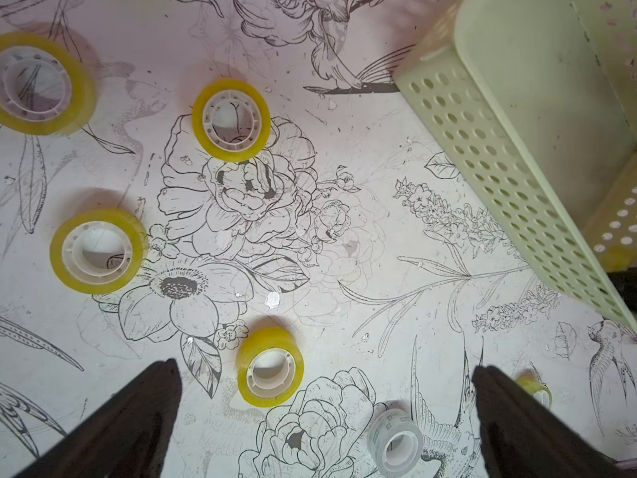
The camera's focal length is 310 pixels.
What lateral and vertical jog brings the TCP onto the line toward the tape roll at <33, 87>?
Move the gripper 7 inches to the left and 3 inches up.
How far forward of the tool tip is the tape roll at <33, 87>, along the tool axis?
About 5 inches along the axis.
